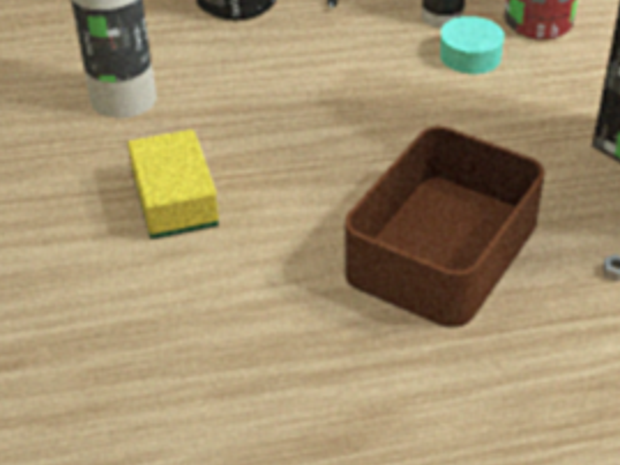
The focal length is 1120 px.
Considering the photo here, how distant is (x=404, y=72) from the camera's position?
3.588ft

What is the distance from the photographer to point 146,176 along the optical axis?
927 millimetres

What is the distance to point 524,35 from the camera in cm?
112.9

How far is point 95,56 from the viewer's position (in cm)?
100.3

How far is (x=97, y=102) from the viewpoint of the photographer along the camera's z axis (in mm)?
1042

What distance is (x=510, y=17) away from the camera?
1131 mm

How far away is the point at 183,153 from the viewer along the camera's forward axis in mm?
948

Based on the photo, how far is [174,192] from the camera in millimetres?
912
